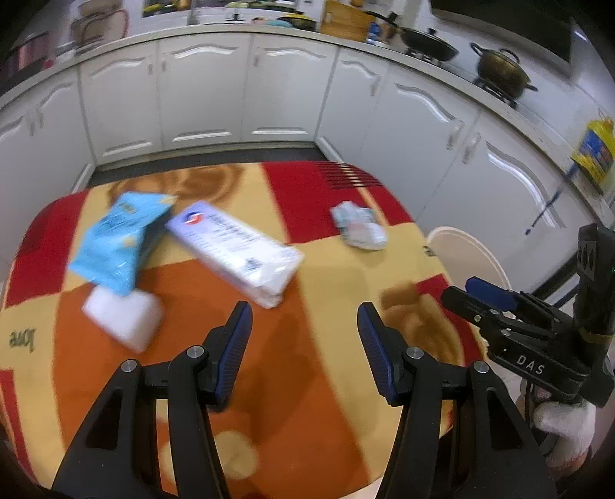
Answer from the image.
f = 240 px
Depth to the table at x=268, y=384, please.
About 0.150 meters from the camera.

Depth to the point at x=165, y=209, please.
About 0.197 meters from the camera.

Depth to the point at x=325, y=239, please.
About 0.248 meters from the camera.

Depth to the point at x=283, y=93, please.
About 1.075 meters from the camera.

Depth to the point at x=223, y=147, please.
About 1.222 meters from the camera.

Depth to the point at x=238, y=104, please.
About 1.045 meters from the camera.

